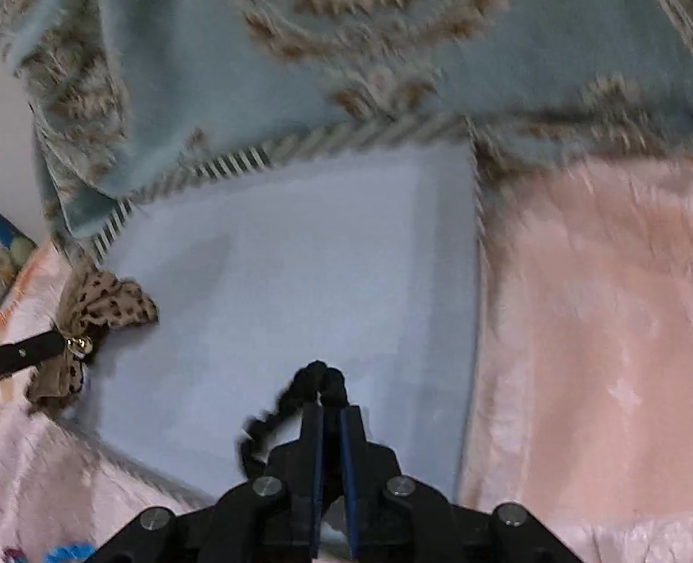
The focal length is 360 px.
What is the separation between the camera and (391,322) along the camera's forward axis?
174mm

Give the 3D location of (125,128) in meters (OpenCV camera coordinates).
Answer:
(-0.221, -0.164, 0.295)

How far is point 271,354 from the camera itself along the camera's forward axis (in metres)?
0.185

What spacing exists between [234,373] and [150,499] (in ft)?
0.295

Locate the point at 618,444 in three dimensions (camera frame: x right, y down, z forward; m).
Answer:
(0.114, 0.062, 0.105)

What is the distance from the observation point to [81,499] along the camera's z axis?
0.157 meters

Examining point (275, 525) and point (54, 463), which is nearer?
point (275, 525)

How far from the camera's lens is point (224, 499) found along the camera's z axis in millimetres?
67

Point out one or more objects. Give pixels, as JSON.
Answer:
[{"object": "black scrunchie", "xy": [288, 403]}]

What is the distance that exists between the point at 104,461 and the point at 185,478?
0.257 feet

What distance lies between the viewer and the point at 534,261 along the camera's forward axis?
0.565ft

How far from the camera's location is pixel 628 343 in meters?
0.129

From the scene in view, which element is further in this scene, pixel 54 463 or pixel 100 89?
pixel 100 89

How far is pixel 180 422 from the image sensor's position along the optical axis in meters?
0.174

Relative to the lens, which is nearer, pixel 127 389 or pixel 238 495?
pixel 238 495

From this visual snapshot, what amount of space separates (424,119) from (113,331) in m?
0.283

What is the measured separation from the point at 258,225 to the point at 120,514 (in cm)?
21.5

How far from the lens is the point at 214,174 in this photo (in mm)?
288
